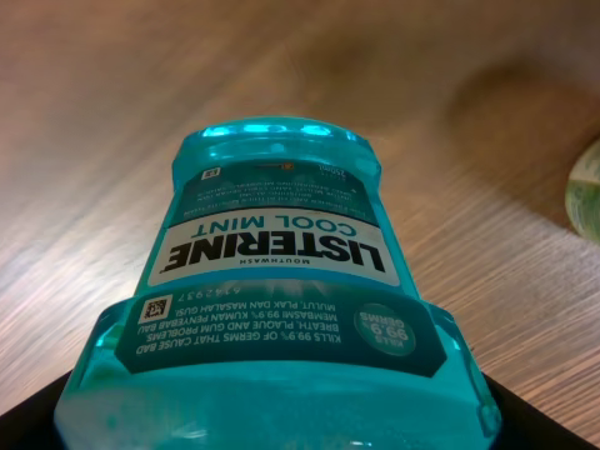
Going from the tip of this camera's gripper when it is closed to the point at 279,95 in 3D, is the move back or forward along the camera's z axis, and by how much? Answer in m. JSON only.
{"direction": "forward", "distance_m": 0.117}

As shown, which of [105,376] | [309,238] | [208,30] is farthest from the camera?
[208,30]

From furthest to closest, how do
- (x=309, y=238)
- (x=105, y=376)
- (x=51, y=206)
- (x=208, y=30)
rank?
1. (x=51, y=206)
2. (x=208, y=30)
3. (x=309, y=238)
4. (x=105, y=376)

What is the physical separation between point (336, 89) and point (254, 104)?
44 mm

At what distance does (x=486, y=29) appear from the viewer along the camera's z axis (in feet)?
0.649

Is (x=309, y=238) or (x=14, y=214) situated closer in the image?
(x=309, y=238)

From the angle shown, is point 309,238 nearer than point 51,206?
Yes

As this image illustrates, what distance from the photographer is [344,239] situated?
0.093 meters

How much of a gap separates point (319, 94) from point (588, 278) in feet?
0.595

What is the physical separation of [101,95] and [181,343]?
0.200m

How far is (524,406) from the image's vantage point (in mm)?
69

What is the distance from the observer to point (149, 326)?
0.068m

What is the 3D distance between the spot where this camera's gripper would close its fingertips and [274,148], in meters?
0.066

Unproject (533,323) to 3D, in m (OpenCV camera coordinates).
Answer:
(0.137, 0.058, 0.244)

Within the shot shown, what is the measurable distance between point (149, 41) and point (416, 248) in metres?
0.183

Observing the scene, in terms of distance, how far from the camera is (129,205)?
0.771ft

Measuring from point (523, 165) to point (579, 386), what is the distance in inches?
5.78

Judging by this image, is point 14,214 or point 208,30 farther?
point 14,214

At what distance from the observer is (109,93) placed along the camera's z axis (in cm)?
21.6

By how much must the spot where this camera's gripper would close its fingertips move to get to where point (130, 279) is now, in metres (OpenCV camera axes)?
(-0.102, 0.000, 0.156)

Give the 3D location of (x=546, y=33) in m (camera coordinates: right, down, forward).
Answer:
(0.117, -0.091, 0.197)

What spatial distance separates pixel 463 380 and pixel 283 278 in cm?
3.5

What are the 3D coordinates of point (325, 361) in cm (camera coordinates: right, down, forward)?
(0.4, 2.0, 6.1)

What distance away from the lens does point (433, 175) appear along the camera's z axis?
22.1 centimetres

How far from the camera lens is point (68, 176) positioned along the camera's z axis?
0.232 meters

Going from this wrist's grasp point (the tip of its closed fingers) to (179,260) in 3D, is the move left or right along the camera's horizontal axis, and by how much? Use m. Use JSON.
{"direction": "left", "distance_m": 0.021}

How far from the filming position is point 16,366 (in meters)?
0.277
